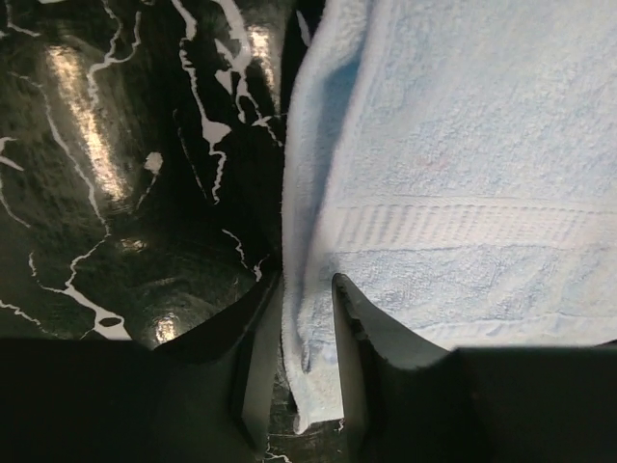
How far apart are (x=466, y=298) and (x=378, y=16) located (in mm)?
133

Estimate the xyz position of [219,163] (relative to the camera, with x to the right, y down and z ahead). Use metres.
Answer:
(-0.029, -0.023, 0.120)

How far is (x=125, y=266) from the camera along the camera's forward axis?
0.129 meters

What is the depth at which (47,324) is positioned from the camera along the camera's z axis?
5.20 inches

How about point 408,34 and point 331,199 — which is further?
point 331,199

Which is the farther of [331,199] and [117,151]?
[331,199]

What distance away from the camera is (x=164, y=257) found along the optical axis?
13.2 centimetres

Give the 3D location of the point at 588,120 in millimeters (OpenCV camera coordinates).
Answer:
(109, -45, 145)

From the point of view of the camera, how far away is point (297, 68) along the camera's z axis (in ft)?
0.368

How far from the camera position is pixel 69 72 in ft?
0.317

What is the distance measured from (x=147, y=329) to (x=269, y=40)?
113 millimetres

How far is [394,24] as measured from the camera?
0.107 metres

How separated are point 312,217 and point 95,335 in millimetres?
93

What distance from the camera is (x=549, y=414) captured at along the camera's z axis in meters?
0.031

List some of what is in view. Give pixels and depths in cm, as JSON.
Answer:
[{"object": "towel", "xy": [453, 173], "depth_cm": 14.2}]

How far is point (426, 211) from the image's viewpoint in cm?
14.8

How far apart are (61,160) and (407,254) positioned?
12.7 centimetres

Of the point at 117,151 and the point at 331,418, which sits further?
the point at 331,418
